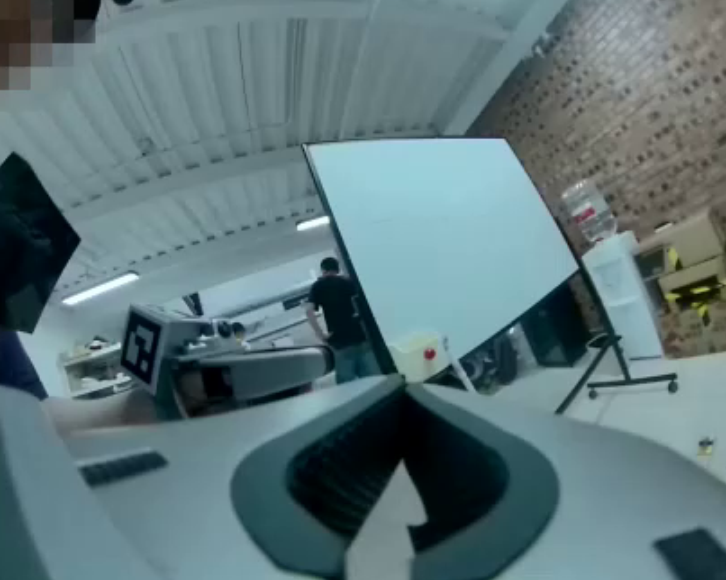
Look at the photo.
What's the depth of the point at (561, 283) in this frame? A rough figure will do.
~43 in
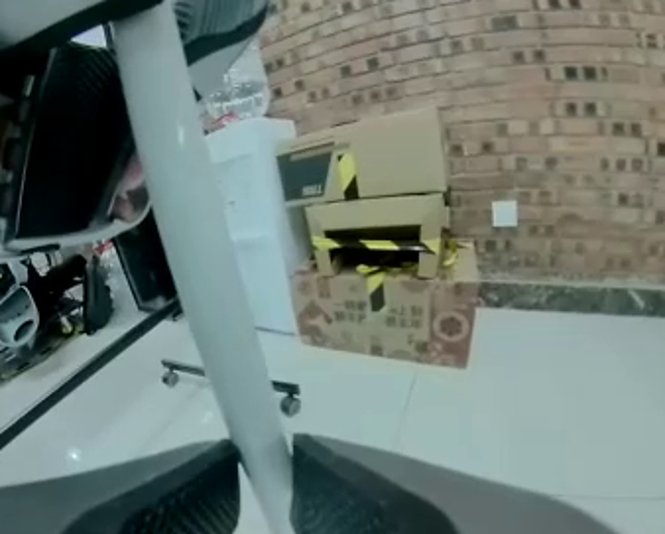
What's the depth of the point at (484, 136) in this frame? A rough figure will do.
~39 in
